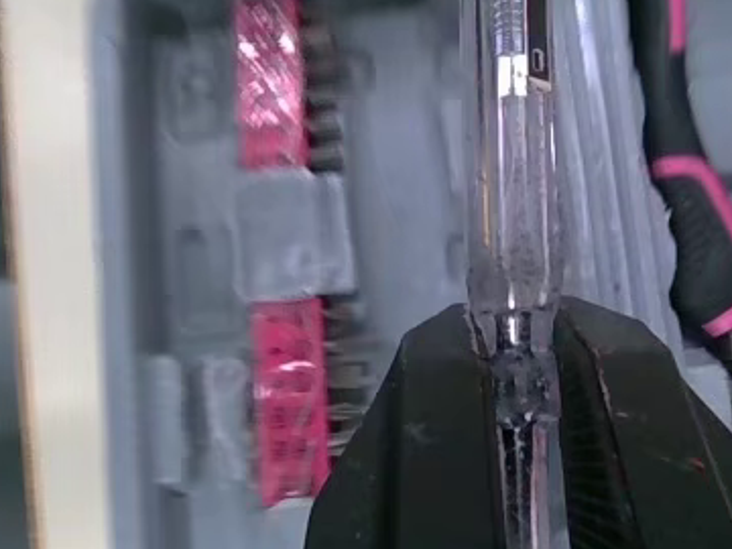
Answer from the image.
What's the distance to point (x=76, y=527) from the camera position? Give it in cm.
20.8cm.
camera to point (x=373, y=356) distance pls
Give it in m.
0.197m.
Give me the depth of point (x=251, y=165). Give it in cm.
19.7cm.
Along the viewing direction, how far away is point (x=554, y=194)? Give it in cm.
9.7cm.
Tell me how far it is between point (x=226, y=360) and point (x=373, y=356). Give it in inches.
1.4in.
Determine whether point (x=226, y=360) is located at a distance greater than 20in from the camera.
No.
